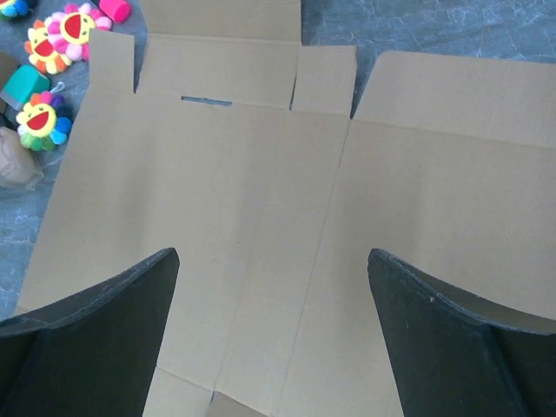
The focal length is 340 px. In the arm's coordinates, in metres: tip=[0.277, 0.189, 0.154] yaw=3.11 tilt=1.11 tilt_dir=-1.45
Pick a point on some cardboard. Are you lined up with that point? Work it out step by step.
Cardboard: at (273, 199)
Where the gripper would land if lowered vertically: (324, 270)
Error right in the picture ≈ -0.043 m
Error up in the picture ≈ 0.064 m
Picture right, in the arm's axes = (cos(yaw), sin(yaw)) = (cos(3.11), sin(3.11)) = (-1.000, 0.032)
Picture up, in the arm's axes = (-sin(yaw), cos(yaw)) = (-0.032, -1.000)
Move = error right × picture right + error up × picture up = -0.043 × (-1.000, 0.032) + 0.064 × (-0.032, -1.000) = (0.041, -0.065) m
Target = tip + move = (0.277, 0.189) + (0.041, -0.065) = (0.318, 0.124) m
Length of the move = √(0.041² + (-0.065)²) = 0.077 m
Lined up (within 0.02 m)? 0.077 ≥ 0.02, so no
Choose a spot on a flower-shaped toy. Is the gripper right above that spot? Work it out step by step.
Flower-shaped toy: at (45, 125)
Where the gripper would land if lowered vertically: (324, 270)
Error right in the picture ≈ -0.308 m
Error up in the picture ≈ 0.167 m
Picture right, in the arm's axes = (cos(yaw), sin(yaw)) = (cos(3.11), sin(3.11)) = (-1.000, 0.032)
Picture up, in the arm's axes = (-sin(yaw), cos(yaw)) = (-0.032, -1.000)
Move = error right × picture right + error up × picture up = -0.308 × (-1.000, 0.032) + 0.167 × (-0.032, -1.000) = (0.303, -0.177) m
Target = tip + move = (0.277, 0.189) + (0.303, -0.177) = (0.580, 0.012) m
Length of the move = √(0.303² + (-0.177)²) = 0.351 m
Lined up (within 0.02 m)? 0.351 ≥ 0.02, so no
